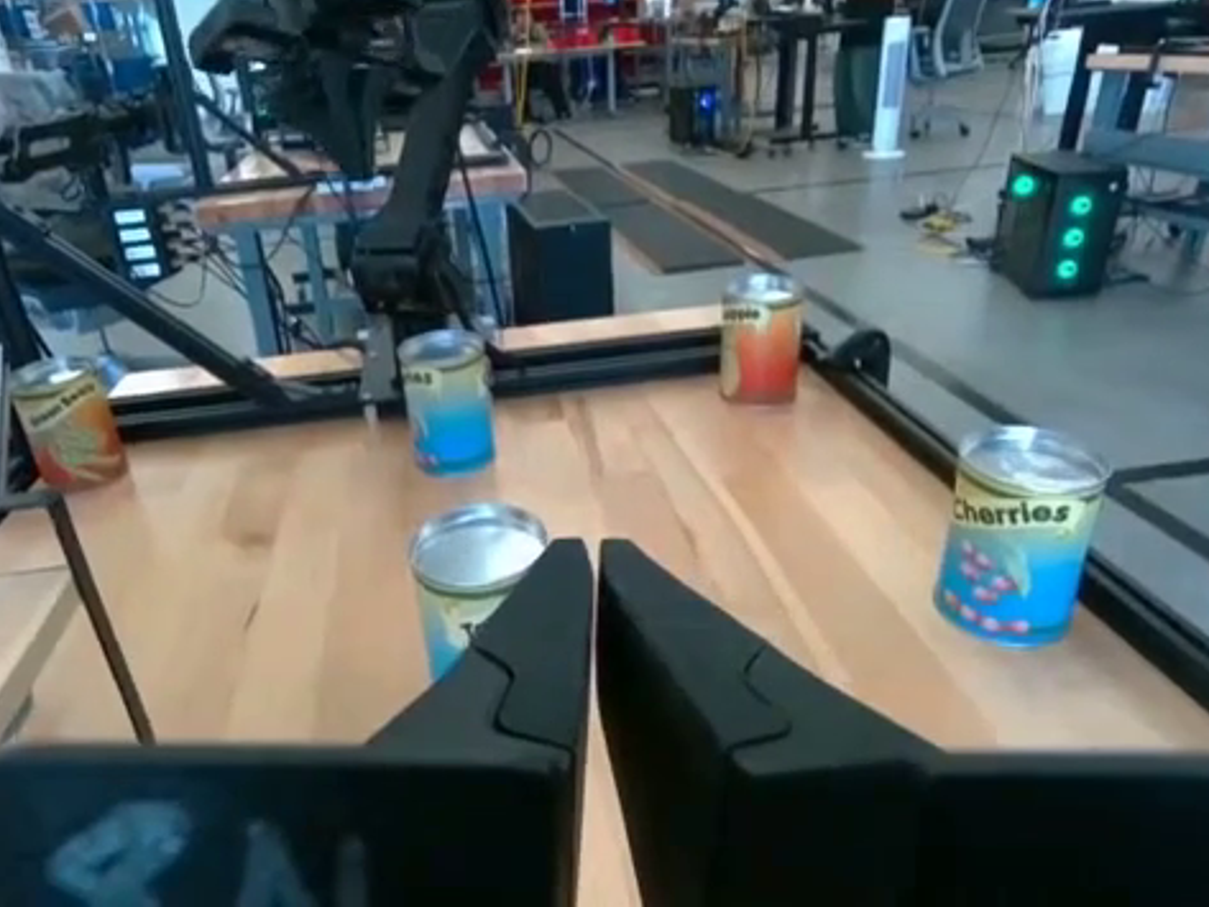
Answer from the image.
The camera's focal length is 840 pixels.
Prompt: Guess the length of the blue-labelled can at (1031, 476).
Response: around 116 millimeters

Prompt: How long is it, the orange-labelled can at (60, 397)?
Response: around 107 millimeters

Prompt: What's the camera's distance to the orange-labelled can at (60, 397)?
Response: around 656 millimeters

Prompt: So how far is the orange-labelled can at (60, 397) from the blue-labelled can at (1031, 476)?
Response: around 660 millimeters

